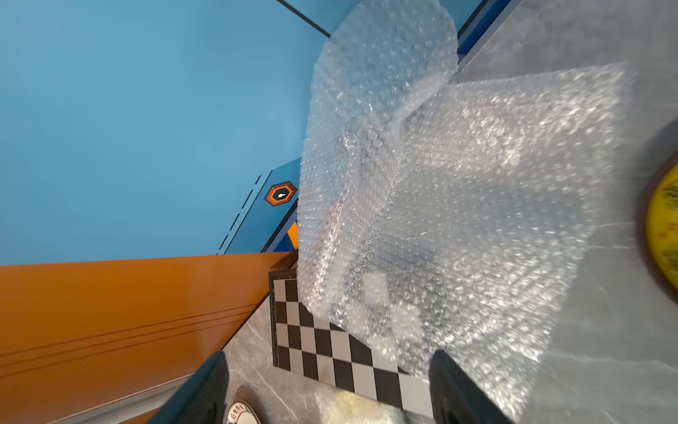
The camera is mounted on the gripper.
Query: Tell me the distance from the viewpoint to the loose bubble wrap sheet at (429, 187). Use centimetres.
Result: 33.7
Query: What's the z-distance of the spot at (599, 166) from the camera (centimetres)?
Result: 23.7
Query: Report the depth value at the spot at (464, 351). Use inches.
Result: 11.5
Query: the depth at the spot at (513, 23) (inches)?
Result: 11.3
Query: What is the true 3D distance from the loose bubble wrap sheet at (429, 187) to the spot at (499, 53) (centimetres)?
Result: 15.0
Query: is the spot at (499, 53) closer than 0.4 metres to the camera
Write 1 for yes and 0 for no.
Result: 1
